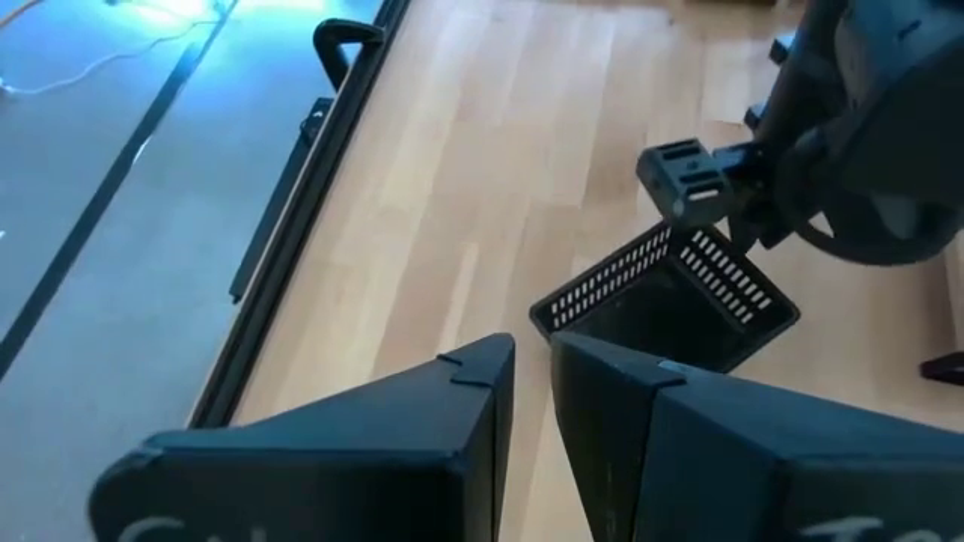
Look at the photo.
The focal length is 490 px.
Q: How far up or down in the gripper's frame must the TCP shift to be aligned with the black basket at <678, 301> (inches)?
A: down: 4.0
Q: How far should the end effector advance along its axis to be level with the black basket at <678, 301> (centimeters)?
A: 27.4
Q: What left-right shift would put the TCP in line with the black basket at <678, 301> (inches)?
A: right: 5.8
